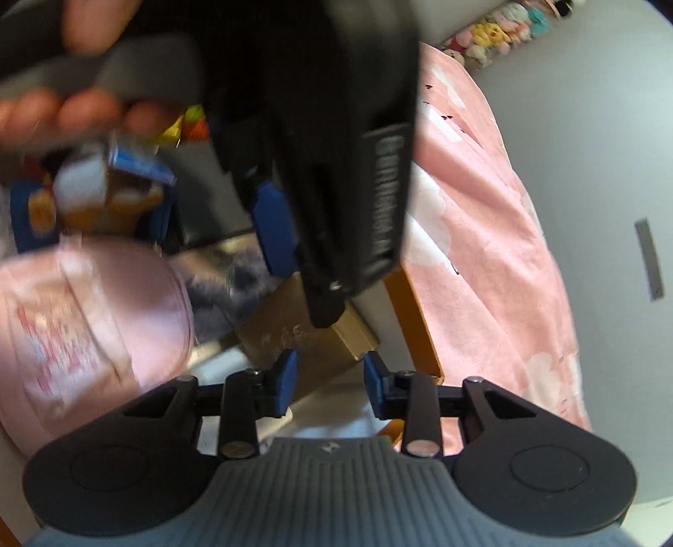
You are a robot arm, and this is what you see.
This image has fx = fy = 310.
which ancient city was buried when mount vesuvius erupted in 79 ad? pompeii was buried by the eruption, along with nearby towns like herculaneum.
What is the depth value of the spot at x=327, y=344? 15.5 cm
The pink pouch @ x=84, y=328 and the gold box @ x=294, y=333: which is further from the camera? The gold box
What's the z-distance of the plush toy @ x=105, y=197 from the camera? 11.4 cm
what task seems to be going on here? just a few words handling items in an open box
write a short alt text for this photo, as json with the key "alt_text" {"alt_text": "a gripper over an open box holding a pink pouch and a gold box, beside a pink bedcover"}
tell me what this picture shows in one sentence a black gripper reaches over an open box of small items, including a pink pouch and a gold box, with a hand holding a black device at the upper left and a pink bedcover next to it.
